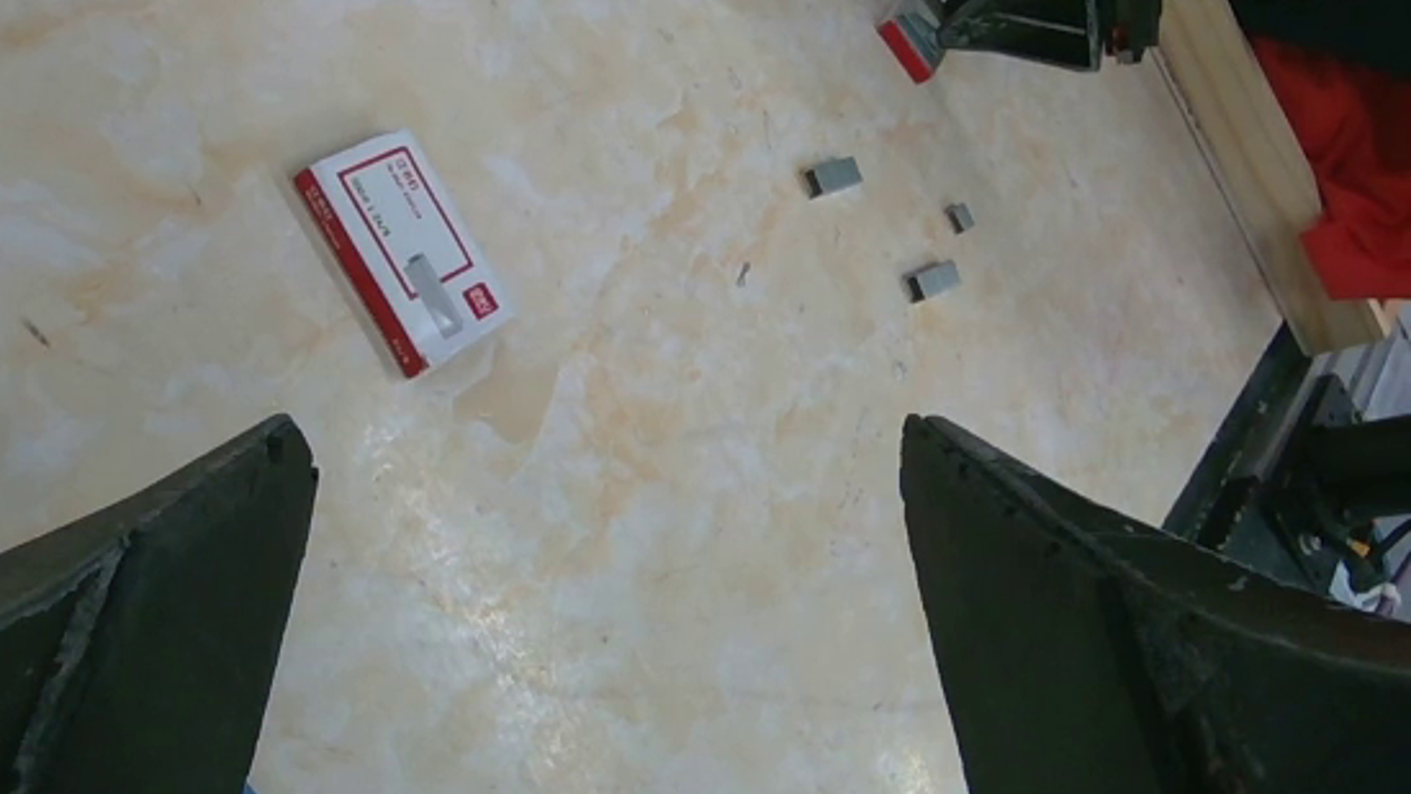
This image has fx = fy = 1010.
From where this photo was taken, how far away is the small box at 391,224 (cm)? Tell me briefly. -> It's 29.8 cm away.
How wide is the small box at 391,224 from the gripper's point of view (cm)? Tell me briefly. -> That'd be about 3.9 cm.
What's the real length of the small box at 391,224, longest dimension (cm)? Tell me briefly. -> Probably 6.8 cm.
